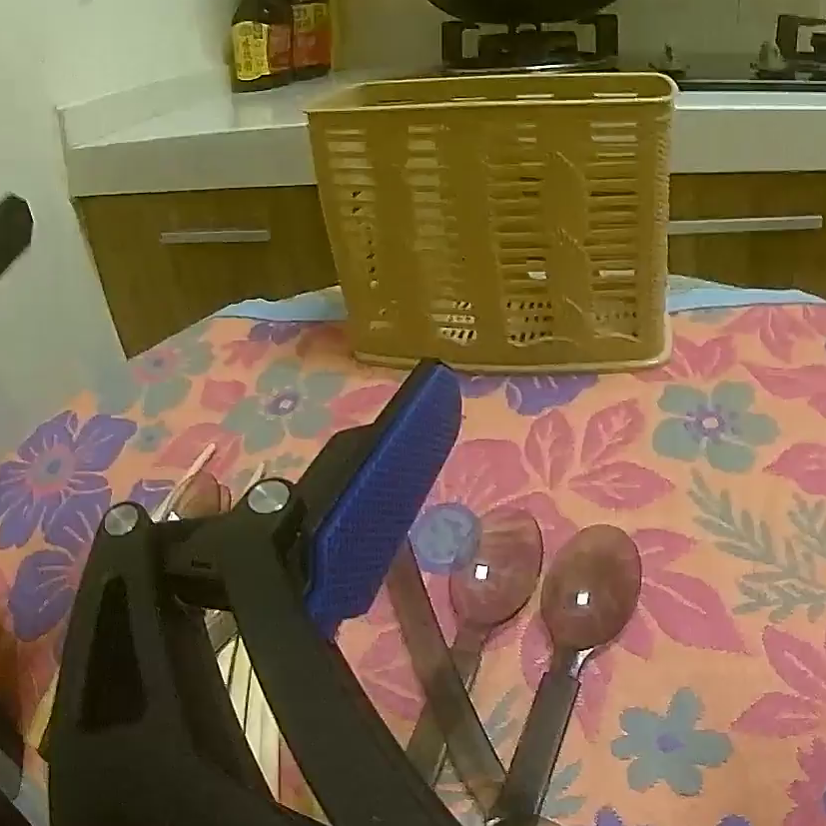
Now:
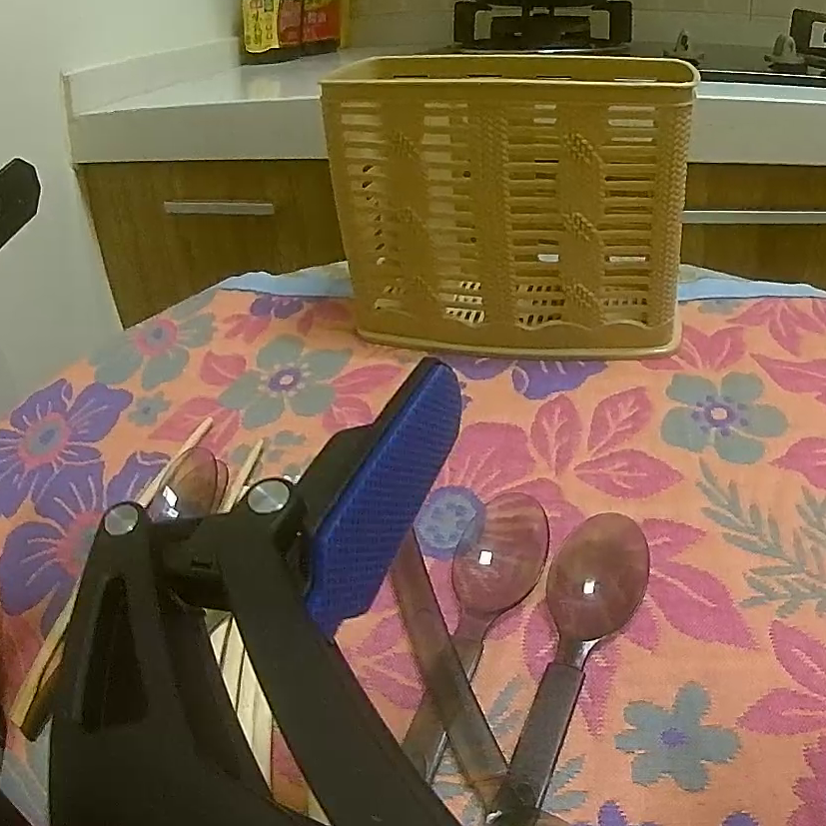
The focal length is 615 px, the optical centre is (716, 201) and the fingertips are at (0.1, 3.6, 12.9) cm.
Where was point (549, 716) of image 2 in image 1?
[545, 724]
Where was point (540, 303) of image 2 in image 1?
[532, 319]
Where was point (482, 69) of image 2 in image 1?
[463, 91]
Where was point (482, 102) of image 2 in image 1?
[465, 124]
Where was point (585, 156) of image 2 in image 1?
[568, 173]
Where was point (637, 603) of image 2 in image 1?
[630, 612]
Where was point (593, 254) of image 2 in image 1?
[581, 269]
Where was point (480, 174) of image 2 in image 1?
[466, 194]
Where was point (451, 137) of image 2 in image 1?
[437, 159]
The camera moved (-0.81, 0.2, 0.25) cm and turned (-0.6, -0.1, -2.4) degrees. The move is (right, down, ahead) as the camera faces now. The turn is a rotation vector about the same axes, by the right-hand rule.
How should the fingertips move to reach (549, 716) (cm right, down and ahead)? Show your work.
In image 1: (545, 724)
Lens distortion: too large to triangulate
Estimated depth ≈ 12.7 cm
Right of the camera ≈ -4.9 cm
Down from the camera ≈ 15.0 cm
Offset = (right, down, depth) - fingertips = (-4.9, 15.0, 12.7) - (0.1, 3.6, 12.9) = (-5.0, 11.4, -0.2) cm
Between the fingers? no
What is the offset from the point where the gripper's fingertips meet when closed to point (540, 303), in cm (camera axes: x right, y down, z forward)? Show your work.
In image 1: (532, 319)
Lens distortion: too large to triangulate
Estimated depth ≈ 29.9 cm
Right of the camera ≈ -8.9 cm
Down from the camera ≈ 5.1 cm
Offset = (right, down, depth) - fingertips = (-8.9, 5.1, 29.9) - (0.1, 3.6, 12.9) = (-9.0, 1.5, 17.0) cm
Between the fingers? no
